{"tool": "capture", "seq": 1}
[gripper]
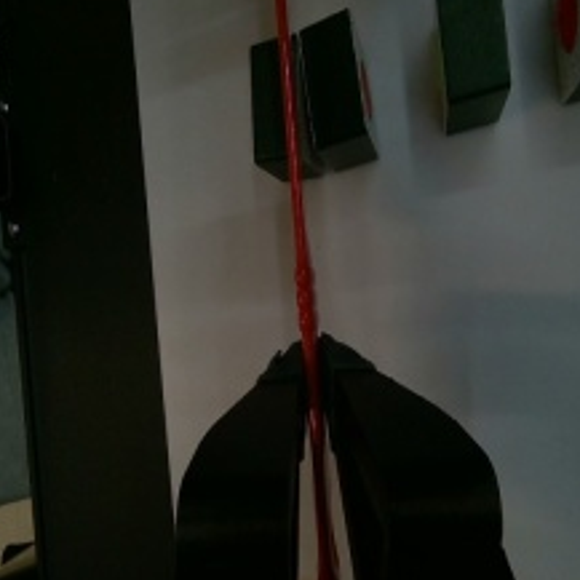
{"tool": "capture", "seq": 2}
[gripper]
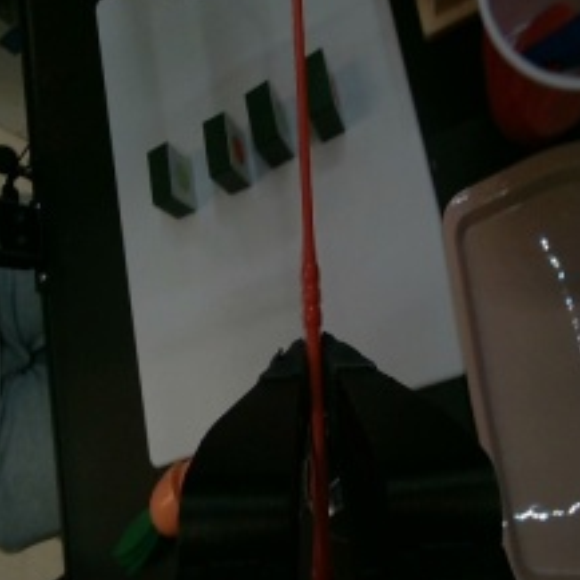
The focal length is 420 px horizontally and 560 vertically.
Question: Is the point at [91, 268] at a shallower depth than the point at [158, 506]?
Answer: No

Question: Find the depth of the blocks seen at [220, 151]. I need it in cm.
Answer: 32.5 cm

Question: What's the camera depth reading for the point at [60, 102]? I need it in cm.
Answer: 44.7 cm

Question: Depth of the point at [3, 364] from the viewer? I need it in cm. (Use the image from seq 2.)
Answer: 79.3 cm

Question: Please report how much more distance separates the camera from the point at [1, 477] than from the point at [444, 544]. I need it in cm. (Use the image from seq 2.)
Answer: 67.2 cm

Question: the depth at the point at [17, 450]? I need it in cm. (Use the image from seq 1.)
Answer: 62.1 cm

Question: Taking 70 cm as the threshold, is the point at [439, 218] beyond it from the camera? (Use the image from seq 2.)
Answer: No

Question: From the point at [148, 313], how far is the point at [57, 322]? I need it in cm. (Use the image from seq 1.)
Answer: 7.0 cm

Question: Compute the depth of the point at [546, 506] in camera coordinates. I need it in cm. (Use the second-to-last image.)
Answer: 16.6 cm

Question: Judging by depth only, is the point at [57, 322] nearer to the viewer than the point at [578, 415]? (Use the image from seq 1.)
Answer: No

